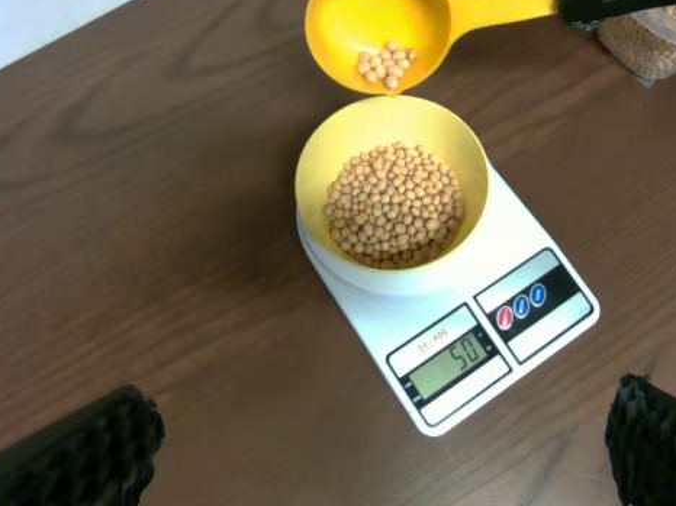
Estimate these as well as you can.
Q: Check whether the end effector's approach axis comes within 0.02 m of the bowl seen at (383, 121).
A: yes
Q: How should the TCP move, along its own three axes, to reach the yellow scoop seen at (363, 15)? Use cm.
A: left by 1.0 cm, up by 7.2 cm, forward by 17.1 cm
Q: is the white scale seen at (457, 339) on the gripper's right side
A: yes
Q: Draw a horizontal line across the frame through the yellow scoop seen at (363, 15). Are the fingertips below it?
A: yes
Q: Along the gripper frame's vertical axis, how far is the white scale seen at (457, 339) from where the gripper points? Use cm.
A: down by 12.6 cm
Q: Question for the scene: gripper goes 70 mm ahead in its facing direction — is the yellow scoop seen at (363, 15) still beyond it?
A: yes
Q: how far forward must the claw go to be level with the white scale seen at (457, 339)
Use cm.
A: 18.8 cm
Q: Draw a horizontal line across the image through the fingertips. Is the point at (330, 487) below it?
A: yes
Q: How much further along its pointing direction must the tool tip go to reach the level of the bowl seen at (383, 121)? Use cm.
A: 25.7 cm
